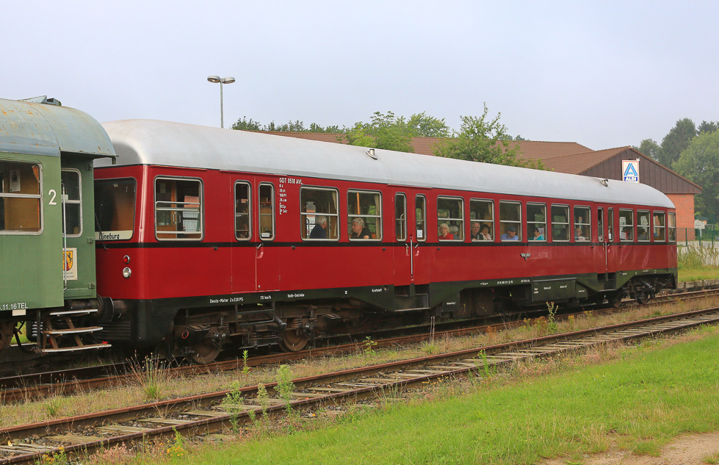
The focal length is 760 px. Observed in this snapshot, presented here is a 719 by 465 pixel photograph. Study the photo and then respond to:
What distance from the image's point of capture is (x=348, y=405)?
8843 millimetres

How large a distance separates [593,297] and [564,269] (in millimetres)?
3746

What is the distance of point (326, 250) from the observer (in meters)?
12.9

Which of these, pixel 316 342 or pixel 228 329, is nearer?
pixel 228 329

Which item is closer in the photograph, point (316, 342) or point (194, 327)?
point (194, 327)

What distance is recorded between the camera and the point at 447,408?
835 cm

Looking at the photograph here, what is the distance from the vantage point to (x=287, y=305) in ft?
41.0

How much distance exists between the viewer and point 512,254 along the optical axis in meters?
17.2

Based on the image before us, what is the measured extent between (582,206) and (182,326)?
39.5 ft

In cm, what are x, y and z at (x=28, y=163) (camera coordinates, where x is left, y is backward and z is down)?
(406, -926, -85)

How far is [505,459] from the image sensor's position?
608 cm

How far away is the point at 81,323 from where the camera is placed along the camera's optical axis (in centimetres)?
1045

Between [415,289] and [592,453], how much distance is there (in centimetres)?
861

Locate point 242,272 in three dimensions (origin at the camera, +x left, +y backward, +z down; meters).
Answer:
(1.77, -11.49, 0.60)

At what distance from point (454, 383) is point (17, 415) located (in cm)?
539

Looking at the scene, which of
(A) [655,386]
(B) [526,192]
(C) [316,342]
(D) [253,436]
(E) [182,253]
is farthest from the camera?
(B) [526,192]

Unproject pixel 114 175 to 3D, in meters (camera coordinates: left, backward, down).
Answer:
(3.44, -10.66, -0.81)

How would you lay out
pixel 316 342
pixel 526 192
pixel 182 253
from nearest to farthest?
pixel 182 253, pixel 316 342, pixel 526 192

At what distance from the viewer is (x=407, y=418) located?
7.87 meters

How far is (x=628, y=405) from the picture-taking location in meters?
7.99

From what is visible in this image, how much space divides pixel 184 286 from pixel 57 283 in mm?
1808

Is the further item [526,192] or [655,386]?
[526,192]

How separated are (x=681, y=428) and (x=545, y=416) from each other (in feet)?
3.96
